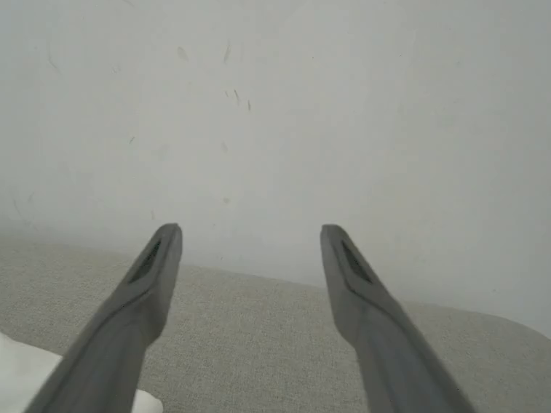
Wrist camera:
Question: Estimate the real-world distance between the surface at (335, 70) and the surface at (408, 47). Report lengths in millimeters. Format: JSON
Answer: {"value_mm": 91}

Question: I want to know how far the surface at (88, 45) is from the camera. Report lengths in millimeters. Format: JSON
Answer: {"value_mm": 480}

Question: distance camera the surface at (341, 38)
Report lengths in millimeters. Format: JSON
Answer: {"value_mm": 446}

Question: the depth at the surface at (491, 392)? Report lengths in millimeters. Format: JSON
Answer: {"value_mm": 343}

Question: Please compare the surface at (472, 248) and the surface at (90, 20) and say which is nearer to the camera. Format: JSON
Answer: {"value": "surface at (90, 20)"}

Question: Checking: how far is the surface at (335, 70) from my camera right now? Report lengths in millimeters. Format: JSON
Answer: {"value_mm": 463}

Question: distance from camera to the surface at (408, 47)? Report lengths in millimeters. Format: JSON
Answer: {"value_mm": 443}

